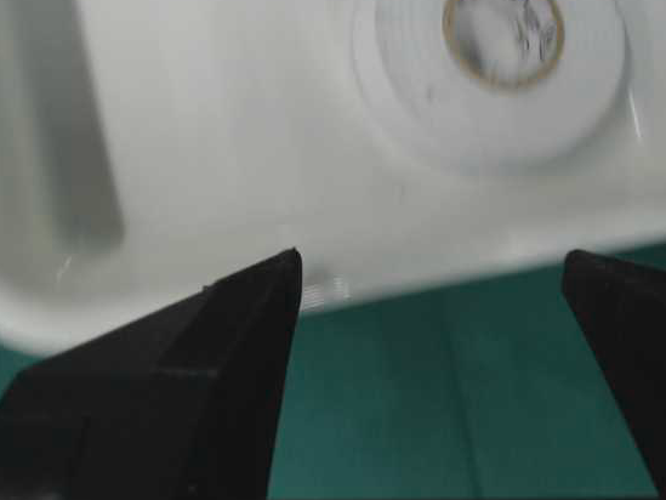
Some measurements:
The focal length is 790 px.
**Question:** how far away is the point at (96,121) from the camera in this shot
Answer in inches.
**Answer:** Depth: 8.2 inches.

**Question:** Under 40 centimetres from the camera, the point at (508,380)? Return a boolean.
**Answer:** True

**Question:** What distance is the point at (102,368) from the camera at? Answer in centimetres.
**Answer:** Around 8.8 centimetres.

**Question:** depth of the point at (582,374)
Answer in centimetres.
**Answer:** Depth: 24.1 centimetres.

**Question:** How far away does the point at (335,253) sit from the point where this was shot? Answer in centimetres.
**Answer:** Somewhere near 22.1 centimetres.

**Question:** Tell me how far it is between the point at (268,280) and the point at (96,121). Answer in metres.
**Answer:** About 0.104 metres.

